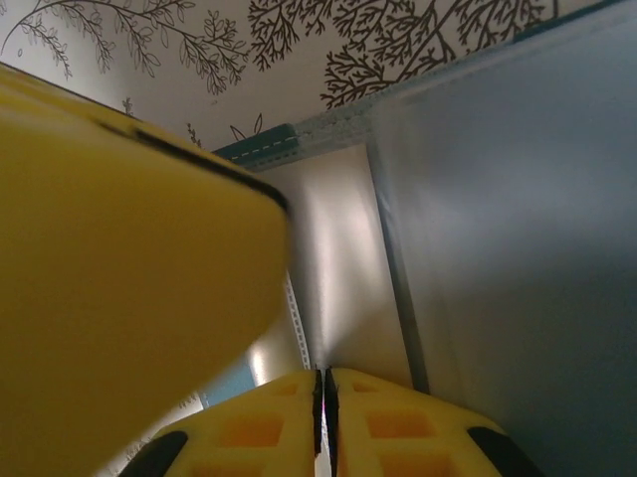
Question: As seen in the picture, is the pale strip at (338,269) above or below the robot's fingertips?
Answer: Above

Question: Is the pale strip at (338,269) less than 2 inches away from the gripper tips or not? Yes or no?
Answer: Yes

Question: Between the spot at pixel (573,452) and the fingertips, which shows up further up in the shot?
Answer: The fingertips

